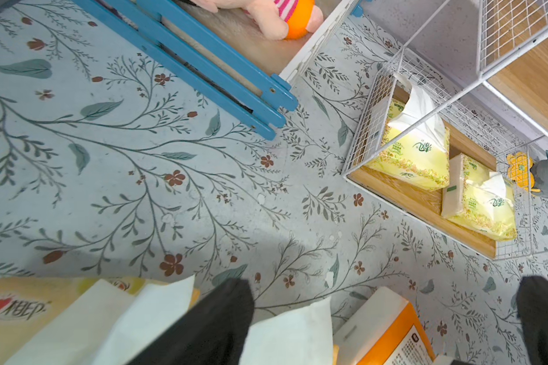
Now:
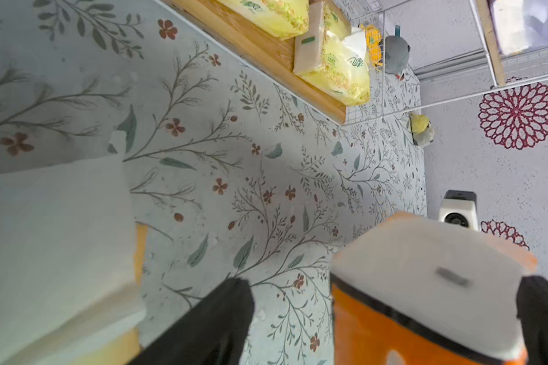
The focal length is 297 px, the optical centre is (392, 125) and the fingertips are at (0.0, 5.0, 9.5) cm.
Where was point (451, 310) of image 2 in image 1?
out of view
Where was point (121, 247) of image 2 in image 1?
[324, 360]
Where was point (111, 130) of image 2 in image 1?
[327, 271]
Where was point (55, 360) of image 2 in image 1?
out of view
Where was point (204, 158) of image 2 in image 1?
[375, 292]
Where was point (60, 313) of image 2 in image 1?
out of view
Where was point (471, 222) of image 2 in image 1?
out of view
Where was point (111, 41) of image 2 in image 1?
[330, 214]
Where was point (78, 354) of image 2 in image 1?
out of view
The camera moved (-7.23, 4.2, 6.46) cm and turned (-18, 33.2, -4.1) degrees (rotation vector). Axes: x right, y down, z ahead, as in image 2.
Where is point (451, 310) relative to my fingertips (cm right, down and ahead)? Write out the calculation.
In image 1: out of view, so can't triangulate
Depth by eye ~ 12.8 cm
Right of the camera ~ 2.6 cm
Down from the camera ~ 7.5 cm
From the fingertips = (right, down, depth) - fingertips = (2.6, 7.5, 12.8) - (0.0, 5.0, 9.5) = (2.6, 2.5, 3.3) cm
Between the fingers? no
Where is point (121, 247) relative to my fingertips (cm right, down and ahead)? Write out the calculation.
In image 1: (324, 360)
Lens distortion: small, but non-square pixels can throw off triangulation
Depth by eye ~ 13.8 cm
Right of the camera ~ -12.6 cm
Down from the camera ~ 5.3 cm
From the fingertips = (right, down, depth) - fingertips = (-12.6, 5.3, 13.8) - (0.0, 5.0, 9.5) = (-12.6, 0.3, 4.3) cm
Between the fingers? no
